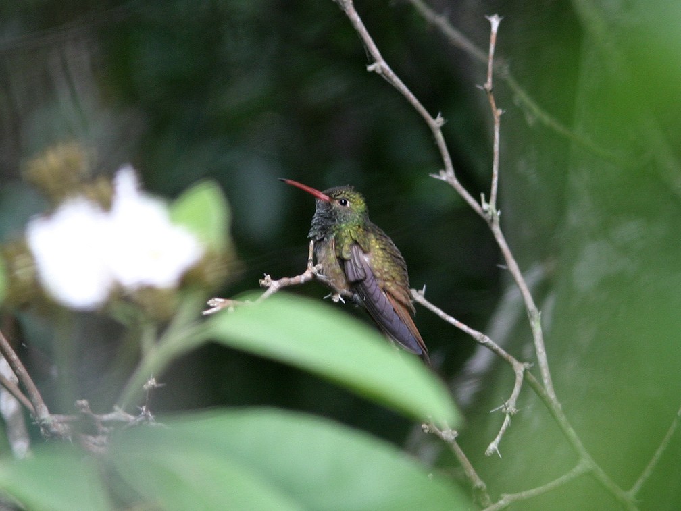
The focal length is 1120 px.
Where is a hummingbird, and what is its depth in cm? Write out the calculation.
Location: (363, 262)
Edges: (290, 179), (427, 363)
Size in the image = √((427 − 290)² + (363 − 179)²) = 229 px
Physical size ≈ 8.3 cm
Distance from the camera = focal length × physical size / size in the image = 1120 × 8.3 / 229 = 40.6 cm
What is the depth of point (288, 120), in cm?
42.5
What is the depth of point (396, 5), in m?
0.42
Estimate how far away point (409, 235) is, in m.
0.42
